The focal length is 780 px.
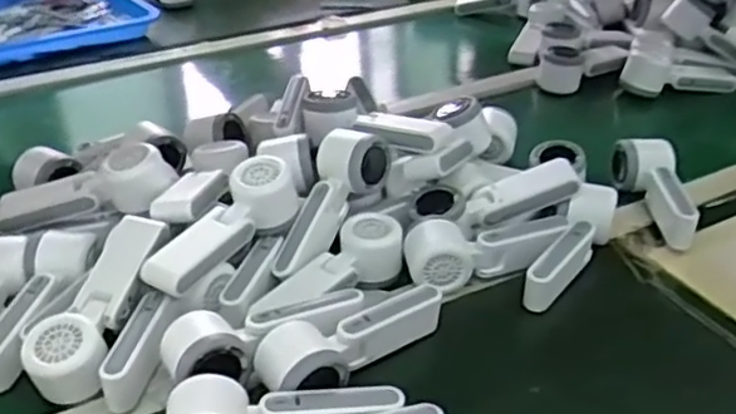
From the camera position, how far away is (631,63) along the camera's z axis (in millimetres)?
1078

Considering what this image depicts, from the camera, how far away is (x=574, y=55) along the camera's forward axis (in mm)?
1087

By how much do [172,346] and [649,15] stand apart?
0.912 metres

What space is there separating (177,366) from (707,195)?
593mm

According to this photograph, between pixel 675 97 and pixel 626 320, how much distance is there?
48.0 cm

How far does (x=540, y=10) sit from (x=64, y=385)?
38.07 inches

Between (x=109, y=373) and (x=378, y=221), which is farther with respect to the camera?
(x=378, y=221)

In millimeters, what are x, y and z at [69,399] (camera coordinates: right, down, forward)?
(-226, 146, 595)

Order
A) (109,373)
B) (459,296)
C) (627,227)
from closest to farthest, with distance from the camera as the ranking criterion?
(109,373), (459,296), (627,227)

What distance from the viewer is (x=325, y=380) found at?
0.583m

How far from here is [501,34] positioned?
1.412 meters

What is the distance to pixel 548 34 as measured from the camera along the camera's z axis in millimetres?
1157

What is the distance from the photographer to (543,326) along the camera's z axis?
0.703 metres

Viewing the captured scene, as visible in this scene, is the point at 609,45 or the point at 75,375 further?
the point at 609,45

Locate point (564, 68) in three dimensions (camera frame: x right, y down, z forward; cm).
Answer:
(27.4, -19.3, 109.2)

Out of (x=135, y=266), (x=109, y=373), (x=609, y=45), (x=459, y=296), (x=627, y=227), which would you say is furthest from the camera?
(x=609, y=45)

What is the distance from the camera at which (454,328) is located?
2.262 ft

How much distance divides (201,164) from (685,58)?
70.8cm

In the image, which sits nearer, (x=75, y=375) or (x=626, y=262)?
(x=75, y=375)

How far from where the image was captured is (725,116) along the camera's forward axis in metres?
1.232

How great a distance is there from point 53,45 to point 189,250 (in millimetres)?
722

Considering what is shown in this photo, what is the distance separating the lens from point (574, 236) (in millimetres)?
726

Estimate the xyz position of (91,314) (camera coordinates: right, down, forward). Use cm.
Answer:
(-22.2, 8.6, 62.8)
